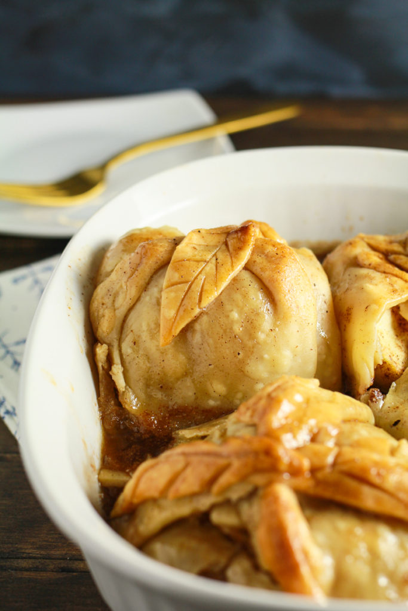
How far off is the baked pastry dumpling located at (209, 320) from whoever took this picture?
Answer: 31.2 centimeters
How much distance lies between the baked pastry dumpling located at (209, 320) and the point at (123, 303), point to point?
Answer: 3.3 centimeters
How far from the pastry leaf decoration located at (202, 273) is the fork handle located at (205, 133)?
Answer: 26.9 centimeters
